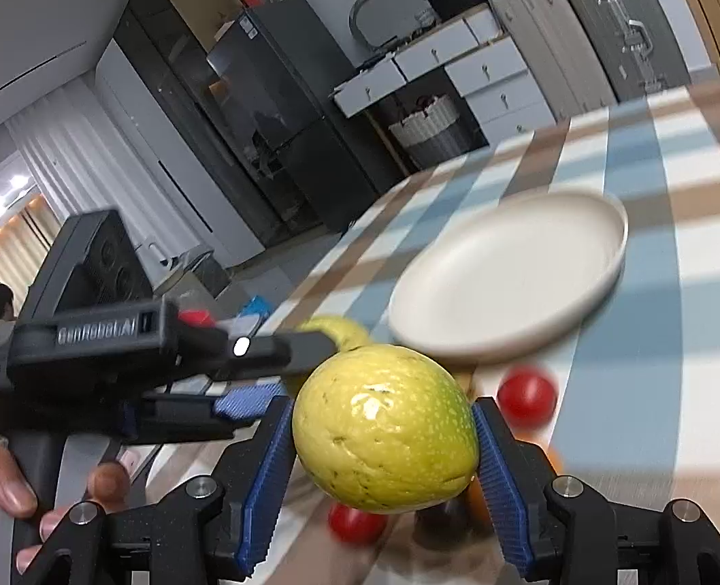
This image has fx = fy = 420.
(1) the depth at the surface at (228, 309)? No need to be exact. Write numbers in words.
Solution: One hundred ninety-two centimetres.
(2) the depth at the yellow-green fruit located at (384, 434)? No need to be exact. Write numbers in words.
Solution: Ten centimetres.
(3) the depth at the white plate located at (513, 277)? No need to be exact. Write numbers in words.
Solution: Thirty-one centimetres.
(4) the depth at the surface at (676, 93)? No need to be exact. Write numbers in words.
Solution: Forty-one centimetres.
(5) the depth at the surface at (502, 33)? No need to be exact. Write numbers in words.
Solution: One hundred forty-six centimetres.
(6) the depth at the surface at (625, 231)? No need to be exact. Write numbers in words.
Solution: Twenty-three centimetres.
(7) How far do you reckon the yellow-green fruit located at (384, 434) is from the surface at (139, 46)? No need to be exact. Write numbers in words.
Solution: Three hundred forty-three centimetres.
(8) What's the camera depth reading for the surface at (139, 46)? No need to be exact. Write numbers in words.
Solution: Two hundred forty-two centimetres.
